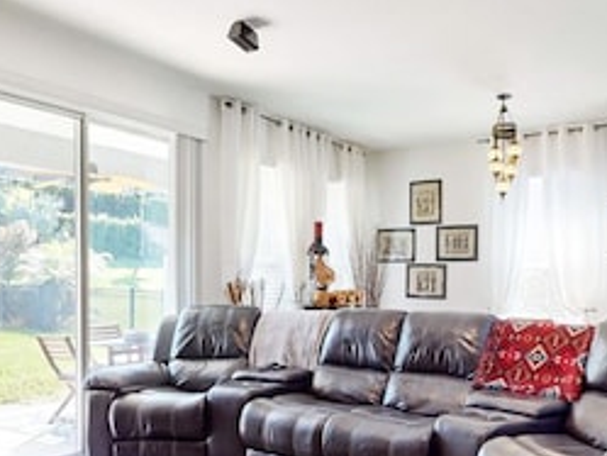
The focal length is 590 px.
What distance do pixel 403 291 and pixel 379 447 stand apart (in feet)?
13.5

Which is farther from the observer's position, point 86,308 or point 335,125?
point 335,125

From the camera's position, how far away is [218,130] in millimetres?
5174

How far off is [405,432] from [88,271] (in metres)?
2.52

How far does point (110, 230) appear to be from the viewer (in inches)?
175

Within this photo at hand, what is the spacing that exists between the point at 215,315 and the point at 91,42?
6.50ft

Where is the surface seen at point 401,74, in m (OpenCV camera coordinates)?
(0.78, -1.14, 4.52)

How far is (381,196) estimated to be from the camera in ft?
23.1

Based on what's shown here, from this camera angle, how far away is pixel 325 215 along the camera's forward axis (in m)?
6.38

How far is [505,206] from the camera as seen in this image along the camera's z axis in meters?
5.93

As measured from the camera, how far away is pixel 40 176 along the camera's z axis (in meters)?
4.12

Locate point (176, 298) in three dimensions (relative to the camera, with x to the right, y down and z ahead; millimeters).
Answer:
(-953, 581, 4863)

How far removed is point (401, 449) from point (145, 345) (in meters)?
2.58

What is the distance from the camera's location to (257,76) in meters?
4.73

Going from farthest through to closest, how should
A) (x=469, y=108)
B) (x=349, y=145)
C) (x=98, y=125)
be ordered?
(x=349, y=145) > (x=469, y=108) > (x=98, y=125)

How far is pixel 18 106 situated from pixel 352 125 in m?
3.01

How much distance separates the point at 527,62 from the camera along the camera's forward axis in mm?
4105

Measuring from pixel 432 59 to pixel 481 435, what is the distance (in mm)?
2703

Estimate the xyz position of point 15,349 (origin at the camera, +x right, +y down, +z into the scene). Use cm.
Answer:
(-175, 79, 397)

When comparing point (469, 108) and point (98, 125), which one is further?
point (469, 108)

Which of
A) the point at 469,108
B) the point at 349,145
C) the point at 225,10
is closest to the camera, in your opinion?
the point at 225,10

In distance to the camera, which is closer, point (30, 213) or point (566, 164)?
point (30, 213)

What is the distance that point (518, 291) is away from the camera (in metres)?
5.77
